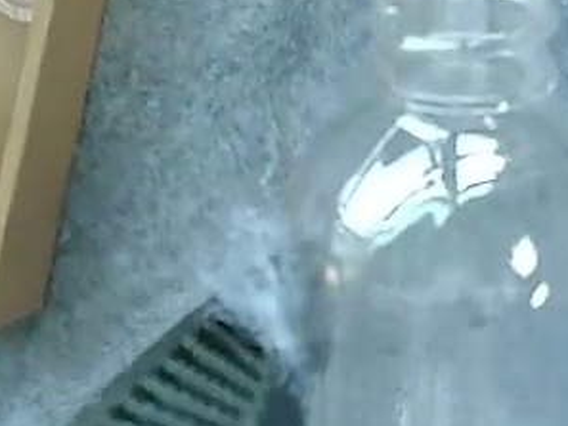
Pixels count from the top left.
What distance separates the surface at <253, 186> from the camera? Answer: approx. 0.303 m
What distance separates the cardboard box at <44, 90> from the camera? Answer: approx. 0.296 m
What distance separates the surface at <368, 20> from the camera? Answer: approx. 0.290 m
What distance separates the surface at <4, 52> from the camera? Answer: approx. 0.323 m
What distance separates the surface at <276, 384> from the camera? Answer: approx. 0.106 m
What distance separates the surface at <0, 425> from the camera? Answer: approx. 0.331 m
